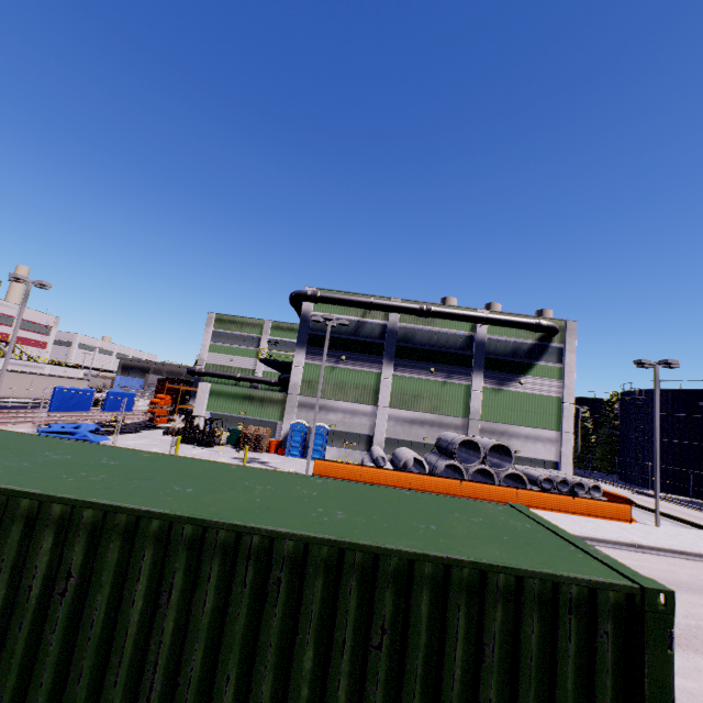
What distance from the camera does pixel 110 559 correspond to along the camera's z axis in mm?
2506

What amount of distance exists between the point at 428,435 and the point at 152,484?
96.2 feet

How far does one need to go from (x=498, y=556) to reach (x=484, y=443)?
2443 centimetres

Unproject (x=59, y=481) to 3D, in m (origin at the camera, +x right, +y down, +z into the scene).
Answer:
(-2.43, 1.08, 2.93)

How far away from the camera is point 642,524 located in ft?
68.3

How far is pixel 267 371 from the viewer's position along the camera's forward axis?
157 feet

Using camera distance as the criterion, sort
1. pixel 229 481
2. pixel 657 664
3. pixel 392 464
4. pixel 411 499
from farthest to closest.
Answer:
pixel 392 464 > pixel 411 499 > pixel 229 481 > pixel 657 664

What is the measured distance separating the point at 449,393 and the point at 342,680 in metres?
30.2

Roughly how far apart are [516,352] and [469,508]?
3101 centimetres

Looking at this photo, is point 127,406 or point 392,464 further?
point 127,406

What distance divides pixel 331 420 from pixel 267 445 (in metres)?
5.78

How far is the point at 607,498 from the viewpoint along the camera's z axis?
2516 cm

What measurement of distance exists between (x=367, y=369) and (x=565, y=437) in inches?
707

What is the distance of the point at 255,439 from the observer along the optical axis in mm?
29172

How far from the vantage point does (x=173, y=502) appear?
2801 millimetres

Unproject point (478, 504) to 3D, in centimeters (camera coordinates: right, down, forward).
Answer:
(155, 187, 428)

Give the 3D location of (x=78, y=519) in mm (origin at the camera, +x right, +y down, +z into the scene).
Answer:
(-1978, 1214, 2547)

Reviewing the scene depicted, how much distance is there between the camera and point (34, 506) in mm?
2596

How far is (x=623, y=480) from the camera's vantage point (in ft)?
156

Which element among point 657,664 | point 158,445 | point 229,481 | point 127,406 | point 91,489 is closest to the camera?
point 657,664

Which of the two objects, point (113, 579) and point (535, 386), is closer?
point (113, 579)

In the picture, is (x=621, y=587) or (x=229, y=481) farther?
(x=229, y=481)

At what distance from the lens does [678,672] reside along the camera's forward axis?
750 centimetres
